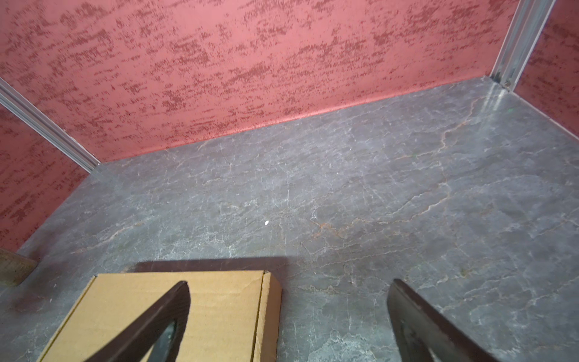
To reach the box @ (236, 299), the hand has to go left.
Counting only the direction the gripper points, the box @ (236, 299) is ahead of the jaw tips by 82 millimetres.
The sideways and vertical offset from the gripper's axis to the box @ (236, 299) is 53 millimetres to the left and 129 millimetres down.
